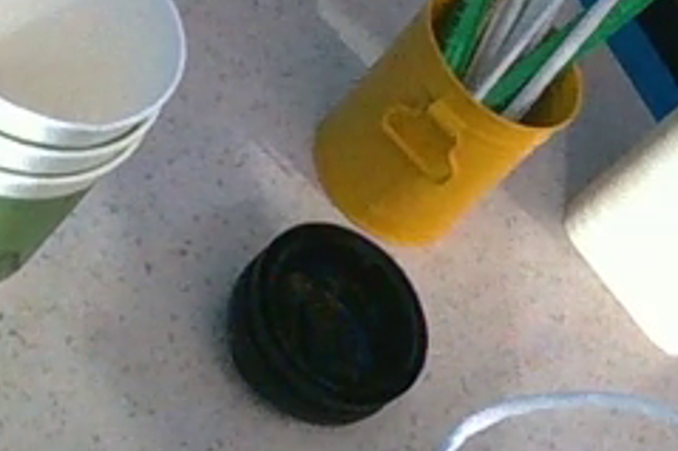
Using the usual image convention with the origin at the top-left corner, which has a smaller row index: the black lid seen at (324, 316) or the yellow cup seen at (412, 151)? the yellow cup
To drag a selection box from the center of the black lid seen at (324, 316) to the center of the yellow cup seen at (412, 151) in top-origin pixel coordinates, would the y displacement be positive or negative? negative
